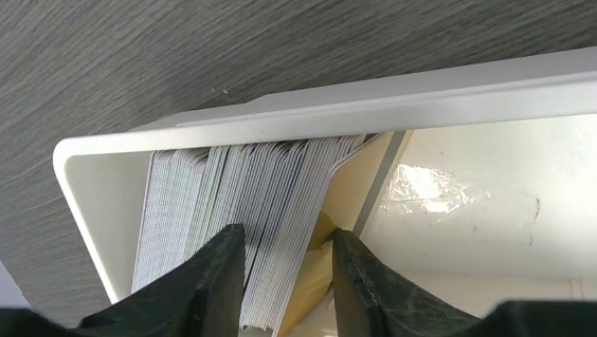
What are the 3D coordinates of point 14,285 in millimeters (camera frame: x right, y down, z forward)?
(-235, 97, 371)

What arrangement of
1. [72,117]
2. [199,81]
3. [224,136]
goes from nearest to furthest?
1. [224,136]
2. [199,81]
3. [72,117]

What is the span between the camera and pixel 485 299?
6.76 inches

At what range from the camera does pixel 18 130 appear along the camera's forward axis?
0.282 metres

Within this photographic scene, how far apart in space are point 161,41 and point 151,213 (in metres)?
0.085

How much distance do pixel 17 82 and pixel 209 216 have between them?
185 millimetres

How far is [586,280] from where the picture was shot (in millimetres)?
164

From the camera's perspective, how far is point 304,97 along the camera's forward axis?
163 millimetres

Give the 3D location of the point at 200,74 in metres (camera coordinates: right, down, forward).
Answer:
(-0.044, -0.042, 0.206)

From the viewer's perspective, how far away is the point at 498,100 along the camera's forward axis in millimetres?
94

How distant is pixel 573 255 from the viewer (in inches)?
6.38

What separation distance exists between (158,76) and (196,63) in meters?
0.025

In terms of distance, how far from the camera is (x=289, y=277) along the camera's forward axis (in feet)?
0.489

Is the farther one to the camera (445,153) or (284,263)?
(445,153)

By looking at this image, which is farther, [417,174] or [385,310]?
[417,174]

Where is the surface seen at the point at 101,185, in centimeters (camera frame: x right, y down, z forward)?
(-8.1, 0.7, 18.6)

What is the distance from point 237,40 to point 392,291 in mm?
135

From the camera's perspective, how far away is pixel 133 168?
19.7 cm

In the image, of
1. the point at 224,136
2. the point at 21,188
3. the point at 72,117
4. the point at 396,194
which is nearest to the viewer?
the point at 224,136

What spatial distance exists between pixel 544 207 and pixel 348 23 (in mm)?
96

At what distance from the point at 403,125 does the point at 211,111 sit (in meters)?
0.114

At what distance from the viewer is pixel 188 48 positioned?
20.3 centimetres

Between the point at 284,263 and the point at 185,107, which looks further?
the point at 185,107
